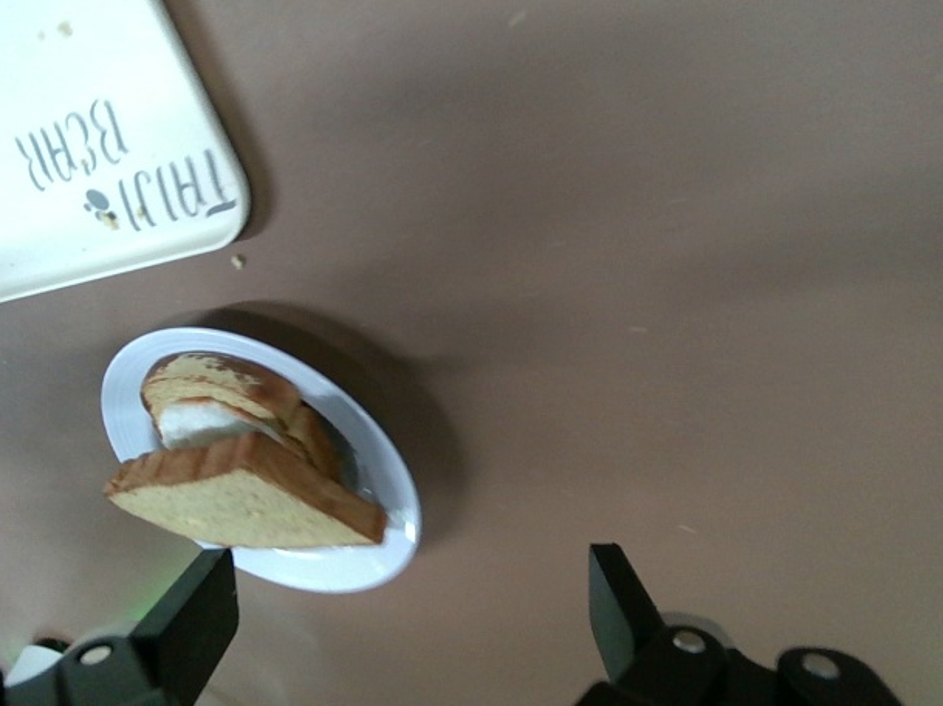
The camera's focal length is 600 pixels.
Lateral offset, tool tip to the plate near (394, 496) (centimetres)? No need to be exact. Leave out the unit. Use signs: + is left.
2
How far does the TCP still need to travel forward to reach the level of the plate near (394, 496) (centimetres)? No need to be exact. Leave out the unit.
18
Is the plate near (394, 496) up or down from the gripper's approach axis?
down
